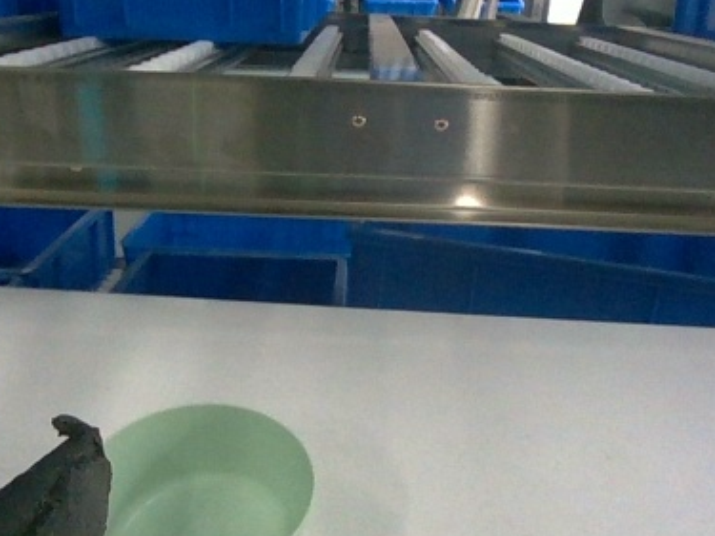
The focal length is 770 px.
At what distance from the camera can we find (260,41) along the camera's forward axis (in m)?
1.000

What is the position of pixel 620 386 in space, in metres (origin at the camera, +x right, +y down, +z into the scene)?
(0.189, 0.085, 0.543)

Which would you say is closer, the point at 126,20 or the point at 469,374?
the point at 469,374

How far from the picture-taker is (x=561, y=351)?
0.576 meters

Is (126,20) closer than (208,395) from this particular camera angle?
No

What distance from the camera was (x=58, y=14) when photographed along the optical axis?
106.5cm

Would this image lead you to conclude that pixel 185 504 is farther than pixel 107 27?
No

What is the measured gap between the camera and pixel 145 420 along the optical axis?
41.3cm

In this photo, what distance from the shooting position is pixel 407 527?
16.44 inches

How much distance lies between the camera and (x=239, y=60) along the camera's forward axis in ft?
3.115

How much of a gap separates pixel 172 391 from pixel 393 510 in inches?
6.85

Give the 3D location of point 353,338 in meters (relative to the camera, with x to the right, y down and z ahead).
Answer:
(-0.002, 0.054, 0.578)

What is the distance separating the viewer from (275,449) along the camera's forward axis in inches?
16.58

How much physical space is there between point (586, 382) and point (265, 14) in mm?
663

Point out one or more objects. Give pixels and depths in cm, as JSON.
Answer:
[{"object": "green bowl", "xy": [203, 510], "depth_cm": 41.8}]

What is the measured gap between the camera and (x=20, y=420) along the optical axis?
1.571 ft

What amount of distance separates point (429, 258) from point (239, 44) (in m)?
0.412

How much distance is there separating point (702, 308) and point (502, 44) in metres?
0.603
